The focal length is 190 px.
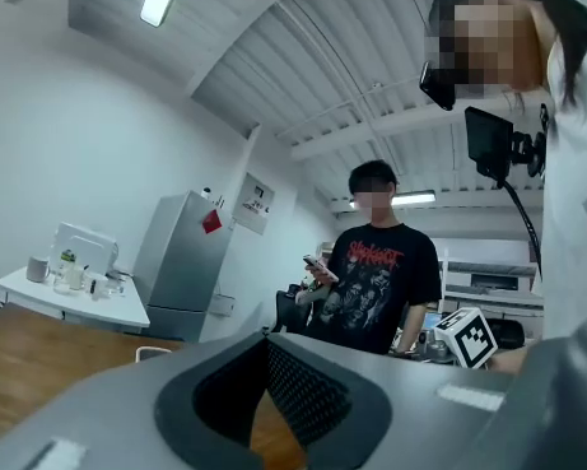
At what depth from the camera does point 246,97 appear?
193.4 centimetres

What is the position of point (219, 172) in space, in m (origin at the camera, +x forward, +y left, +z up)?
(2.031, 0.828, 0.724)

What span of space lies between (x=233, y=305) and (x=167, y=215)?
3.833 ft

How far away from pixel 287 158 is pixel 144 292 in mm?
2353

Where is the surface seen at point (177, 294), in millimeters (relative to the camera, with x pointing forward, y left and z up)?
(1158, 805, -424)

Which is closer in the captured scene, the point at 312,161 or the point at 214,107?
the point at 214,107

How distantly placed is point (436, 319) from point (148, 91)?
3.746m

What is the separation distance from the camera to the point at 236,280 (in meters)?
1.985

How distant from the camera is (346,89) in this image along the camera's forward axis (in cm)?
139.6

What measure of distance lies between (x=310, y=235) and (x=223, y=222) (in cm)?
201.9

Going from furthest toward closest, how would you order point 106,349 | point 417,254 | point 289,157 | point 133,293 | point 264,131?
point 289,157 > point 264,131 > point 133,293 > point 417,254 > point 106,349

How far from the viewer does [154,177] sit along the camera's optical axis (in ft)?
4.892

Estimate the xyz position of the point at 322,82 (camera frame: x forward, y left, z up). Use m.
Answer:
(1.622, -0.328, 1.496)

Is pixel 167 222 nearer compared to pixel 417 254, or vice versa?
pixel 417 254

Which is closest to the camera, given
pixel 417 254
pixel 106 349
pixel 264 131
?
pixel 106 349

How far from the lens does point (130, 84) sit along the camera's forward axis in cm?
120.9

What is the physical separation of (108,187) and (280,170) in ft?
6.533

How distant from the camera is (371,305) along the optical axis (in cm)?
63.6

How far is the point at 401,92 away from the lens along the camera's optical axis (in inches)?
58.82

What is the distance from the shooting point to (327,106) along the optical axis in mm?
1895

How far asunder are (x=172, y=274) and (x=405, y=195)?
8.863ft

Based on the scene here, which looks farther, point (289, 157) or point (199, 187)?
point (289, 157)

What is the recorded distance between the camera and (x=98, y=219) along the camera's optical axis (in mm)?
1120
